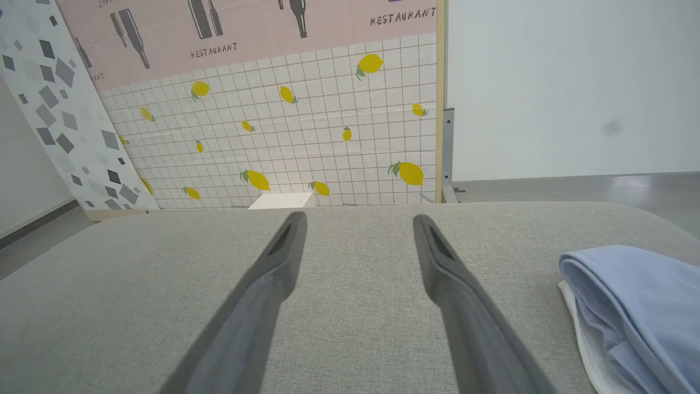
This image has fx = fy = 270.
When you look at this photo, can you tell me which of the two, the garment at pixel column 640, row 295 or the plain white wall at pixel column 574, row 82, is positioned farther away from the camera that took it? The plain white wall is deeper.
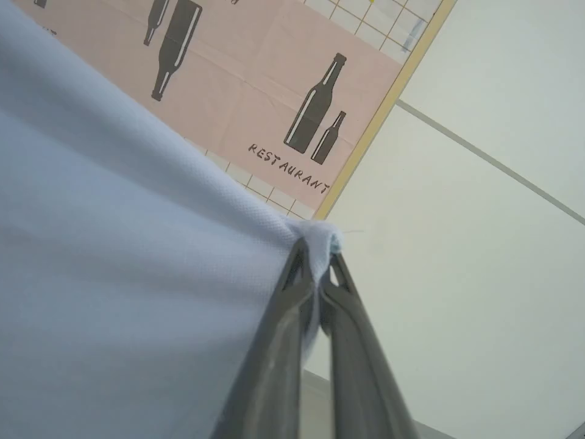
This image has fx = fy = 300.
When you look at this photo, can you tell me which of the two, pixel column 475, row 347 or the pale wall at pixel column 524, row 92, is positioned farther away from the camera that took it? Pixel column 475, row 347 is deeper.
